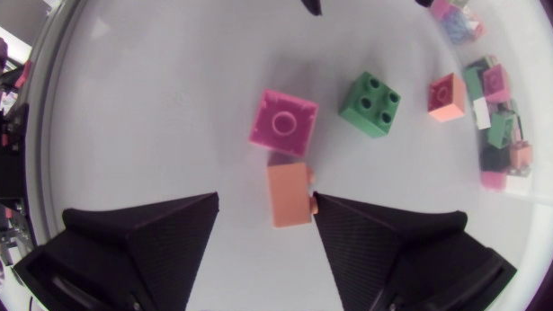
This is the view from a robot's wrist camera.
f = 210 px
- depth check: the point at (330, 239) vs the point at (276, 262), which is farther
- the point at (276, 262)
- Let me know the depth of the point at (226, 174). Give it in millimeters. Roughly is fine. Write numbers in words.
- one hundred twenty-eight millimetres
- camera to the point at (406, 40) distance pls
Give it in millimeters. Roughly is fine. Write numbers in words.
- one hundred forty-one millimetres
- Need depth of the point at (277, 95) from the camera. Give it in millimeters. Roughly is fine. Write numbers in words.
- one hundred ten millimetres
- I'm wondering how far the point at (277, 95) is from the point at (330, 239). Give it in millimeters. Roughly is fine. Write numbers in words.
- eighty millimetres
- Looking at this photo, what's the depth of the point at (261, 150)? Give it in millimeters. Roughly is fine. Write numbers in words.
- one hundred thirty millimetres
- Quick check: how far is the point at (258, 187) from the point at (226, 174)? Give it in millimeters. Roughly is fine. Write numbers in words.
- twenty-two millimetres
